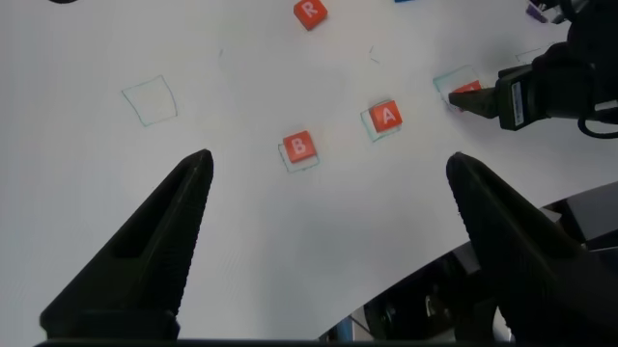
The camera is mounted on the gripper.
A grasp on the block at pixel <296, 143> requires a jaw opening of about 32 millimetres.
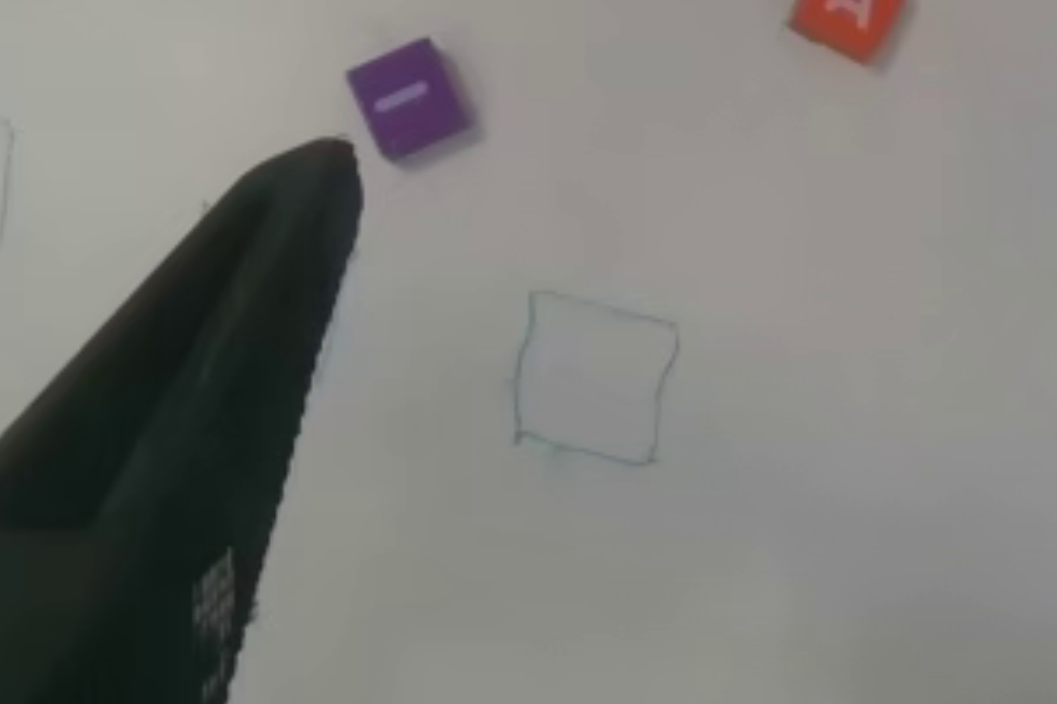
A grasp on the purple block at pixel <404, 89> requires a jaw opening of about 30 millimetres.
